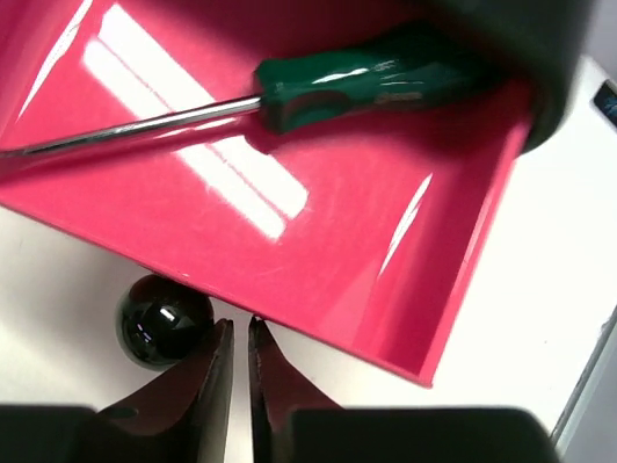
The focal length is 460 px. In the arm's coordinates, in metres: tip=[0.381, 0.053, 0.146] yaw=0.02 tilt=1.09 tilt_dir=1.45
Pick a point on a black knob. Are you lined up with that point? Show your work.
Black knob: at (165, 317)
Spot straight below the gripper: (190, 347)
Offset right in the picture ~ -0.026 m
Offset up in the picture ~ 0.002 m
Picture right, in the arm's axes = (cos(yaw), sin(yaw)) = (cos(0.02), sin(0.02)) = (1.000, 0.020)
Picture up, in the arm's axes = (-sin(yaw), cos(yaw)) = (-0.020, 1.000)
Move = offset right * picture right + offset up * picture up = -0.026 * (1.000, 0.020) + 0.002 * (-0.020, 1.000) = (-0.026, 0.001) m
Goal = tip + move = (0.381, 0.053) + (-0.026, 0.001) = (0.355, 0.054) m
Length of the move = sqrt((-0.026)**2 + 0.001**2) = 0.026 m
Lined up (within 0.02 m)? 0.026 >= 0.02, so no
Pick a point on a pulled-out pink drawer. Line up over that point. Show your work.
Pulled-out pink drawer: at (274, 212)
Spot straight below the gripper: (190, 347)
Offset right in the picture ~ 0.007 m
Offset up in the picture ~ 0.037 m
Picture right, in the arm's axes = (cos(yaw), sin(yaw)) = (cos(0.02), sin(0.02)) = (1.000, 0.020)
Picture up, in the arm's axes = (-sin(yaw), cos(yaw)) = (-0.020, 1.000)
Move = offset right * picture right + offset up * picture up = 0.007 * (1.000, 0.020) + 0.037 * (-0.020, 1.000) = (0.006, 0.037) m
Goal = tip + move = (0.381, 0.053) + (0.006, 0.037) = (0.387, 0.090) m
Length of the move = sqrt(0.006**2 + 0.037**2) = 0.037 m
Already lined up (within 0.02 m)? 0.037 >= 0.02, so no
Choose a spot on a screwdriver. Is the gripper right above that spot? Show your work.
Screwdriver: at (295, 91)
Spot straight below the gripper: (190, 347)
Offset right in the picture ~ 0.005 m
Offset up in the picture ~ 0.065 m
Picture right, in the arm's axes = (cos(yaw), sin(yaw)) = (cos(0.02), sin(0.02)) = (1.000, 0.020)
Picture up, in the arm's axes = (-sin(yaw), cos(yaw)) = (-0.020, 1.000)
Move = offset right * picture right + offset up * picture up = 0.005 * (1.000, 0.020) + 0.065 * (-0.020, 1.000) = (0.004, 0.065) m
Goal = tip + move = (0.381, 0.053) + (0.004, 0.065) = (0.385, 0.118) m
Length of the move = sqrt(0.004**2 + 0.065**2) = 0.065 m
Lined up (within 0.02 m)? 0.065 >= 0.02, so no
